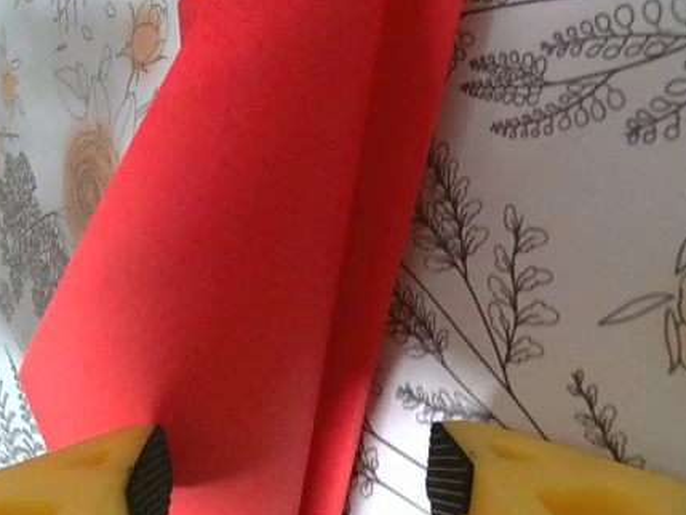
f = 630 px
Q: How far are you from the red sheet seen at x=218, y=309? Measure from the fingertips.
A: ~1.0 inches
